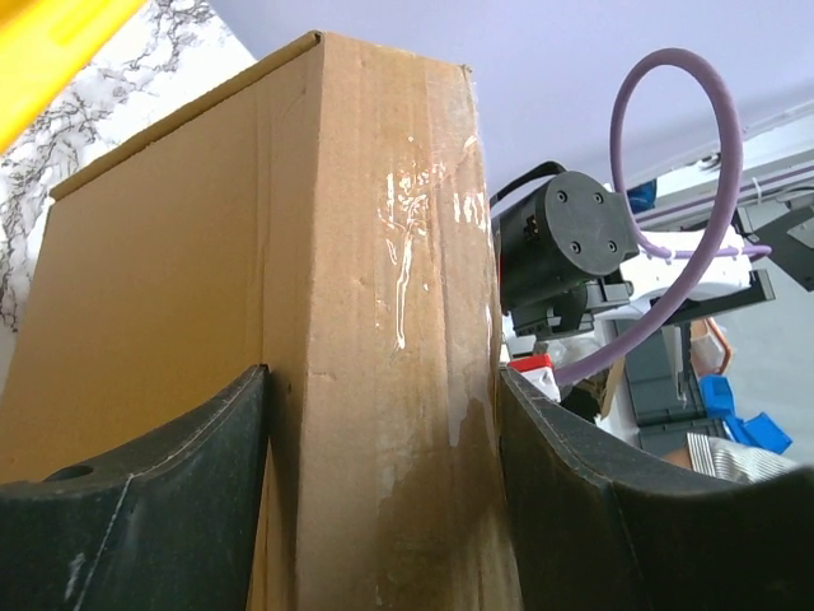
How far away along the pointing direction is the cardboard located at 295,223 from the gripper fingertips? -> Approximately 16 mm
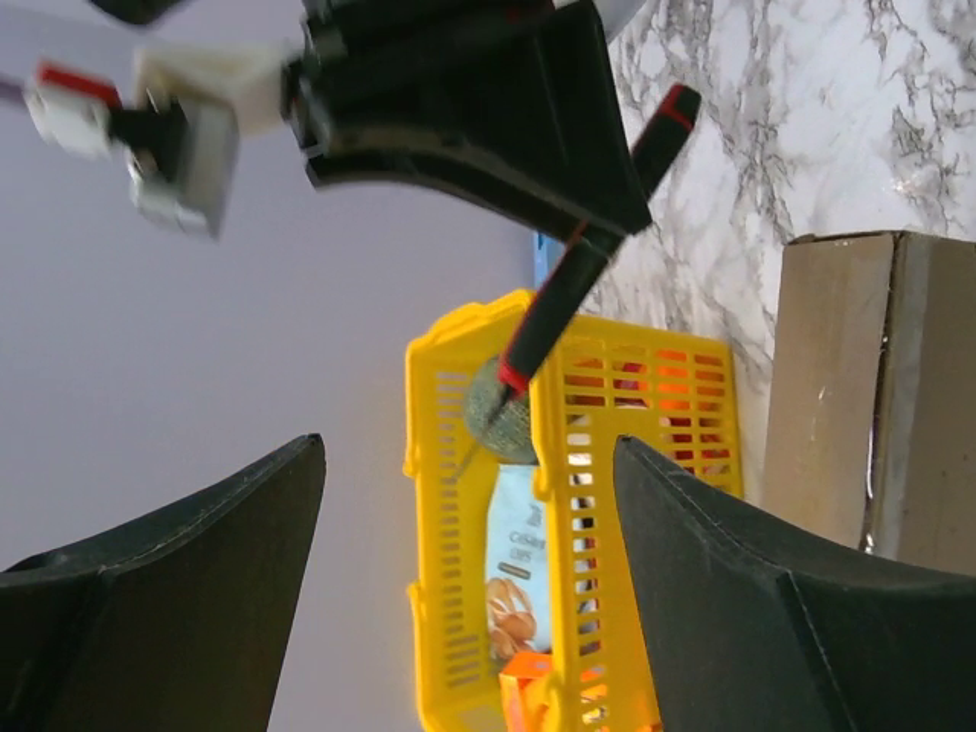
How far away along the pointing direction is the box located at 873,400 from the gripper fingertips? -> Approximately 85 mm
